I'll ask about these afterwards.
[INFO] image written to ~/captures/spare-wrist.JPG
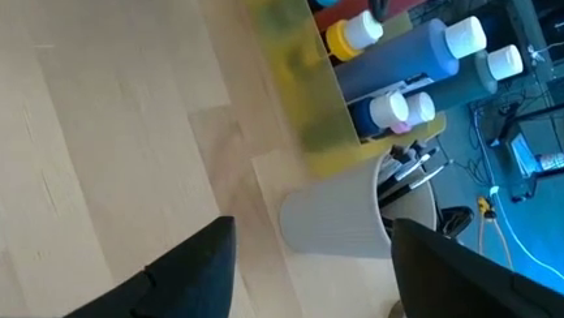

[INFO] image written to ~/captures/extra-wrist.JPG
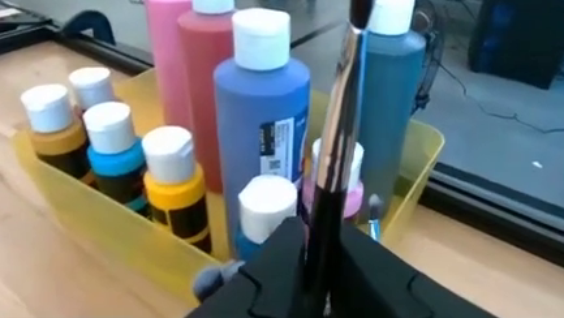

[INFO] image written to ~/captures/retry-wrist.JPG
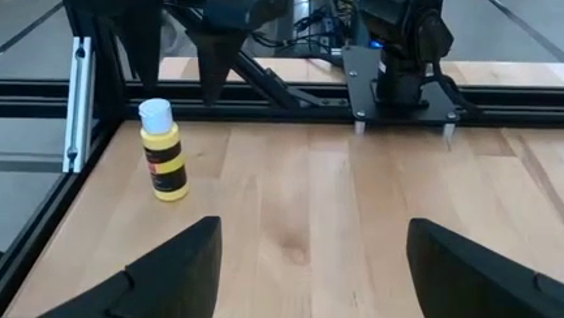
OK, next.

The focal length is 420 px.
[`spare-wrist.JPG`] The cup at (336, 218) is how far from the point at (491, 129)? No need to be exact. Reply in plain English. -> They're about 3.2 m apart.
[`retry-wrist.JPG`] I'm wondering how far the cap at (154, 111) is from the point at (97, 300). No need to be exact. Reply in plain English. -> Around 0.3 m, point to point.
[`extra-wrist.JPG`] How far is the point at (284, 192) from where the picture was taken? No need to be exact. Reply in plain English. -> About 0.2 m from the camera.
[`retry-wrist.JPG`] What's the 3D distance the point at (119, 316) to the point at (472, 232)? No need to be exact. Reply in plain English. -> Estimated: 0.4 m.
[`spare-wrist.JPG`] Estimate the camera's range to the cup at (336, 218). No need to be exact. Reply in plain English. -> Roughly 0.3 m from the viewpoint.
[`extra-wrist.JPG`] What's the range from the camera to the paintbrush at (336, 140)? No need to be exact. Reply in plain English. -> Its depth is about 0.1 m.
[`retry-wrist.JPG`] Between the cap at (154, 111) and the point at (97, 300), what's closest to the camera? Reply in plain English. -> The point at (97, 300).
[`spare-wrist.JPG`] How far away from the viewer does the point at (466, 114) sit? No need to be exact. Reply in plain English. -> The camera is 2.9 m from the point at (466, 114).
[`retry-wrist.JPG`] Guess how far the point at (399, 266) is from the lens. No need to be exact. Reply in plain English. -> It's roughly 0.4 m from the lens.
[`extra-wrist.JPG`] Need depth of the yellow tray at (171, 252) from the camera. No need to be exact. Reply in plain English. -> About 0.2 m from the camera.
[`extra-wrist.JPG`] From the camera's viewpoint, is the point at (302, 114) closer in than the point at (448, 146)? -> Yes.
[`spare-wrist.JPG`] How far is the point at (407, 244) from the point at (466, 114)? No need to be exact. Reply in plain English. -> About 3.1 m.
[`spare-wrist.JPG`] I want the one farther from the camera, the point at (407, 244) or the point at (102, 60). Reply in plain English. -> The more distant is the point at (102, 60).
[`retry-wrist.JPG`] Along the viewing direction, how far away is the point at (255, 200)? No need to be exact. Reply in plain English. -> Approximately 0.4 m.
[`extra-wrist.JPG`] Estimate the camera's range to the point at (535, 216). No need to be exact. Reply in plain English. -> Depth: 0.3 m.
